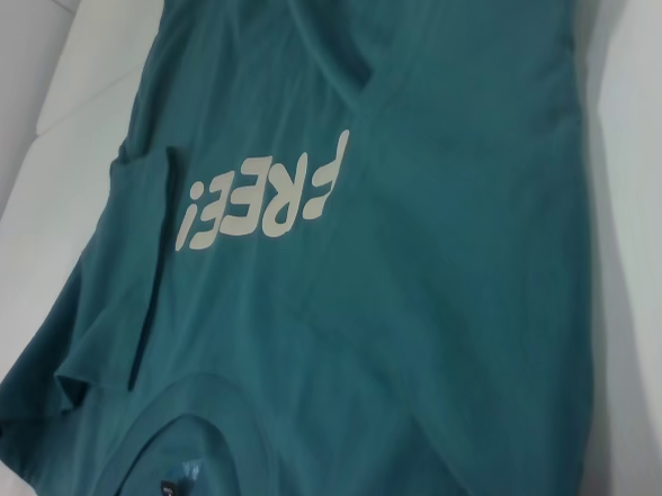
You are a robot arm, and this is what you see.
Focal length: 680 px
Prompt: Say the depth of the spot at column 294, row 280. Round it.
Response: 36 cm.

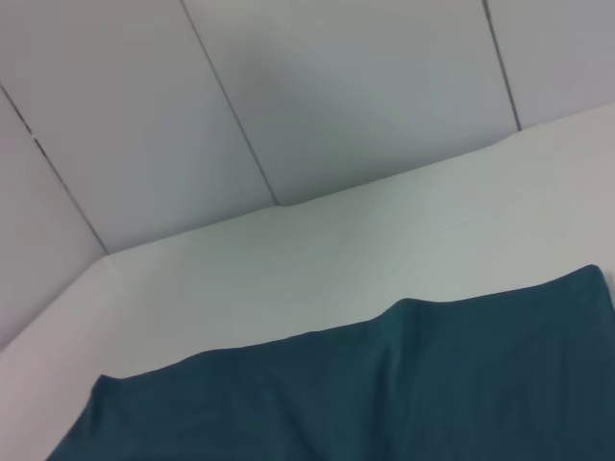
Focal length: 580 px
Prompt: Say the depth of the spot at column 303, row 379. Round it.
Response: 51 cm.

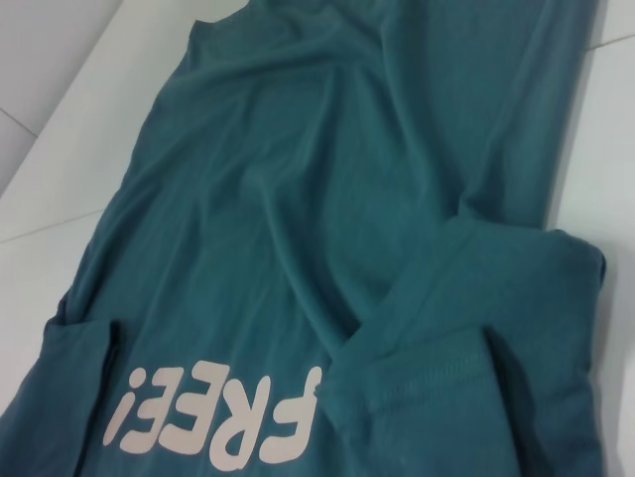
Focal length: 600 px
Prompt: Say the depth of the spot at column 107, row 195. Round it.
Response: 61 cm.

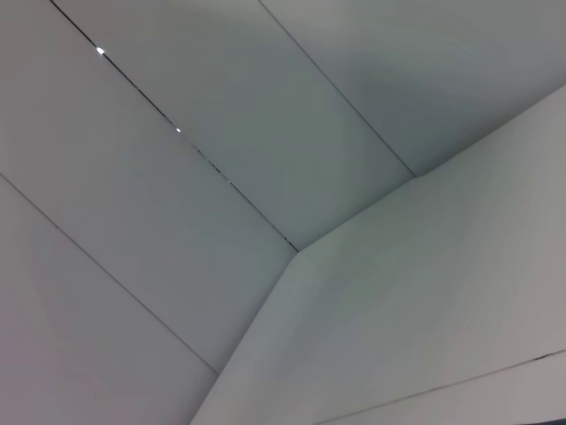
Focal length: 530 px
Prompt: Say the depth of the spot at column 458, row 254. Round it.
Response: 69 cm.

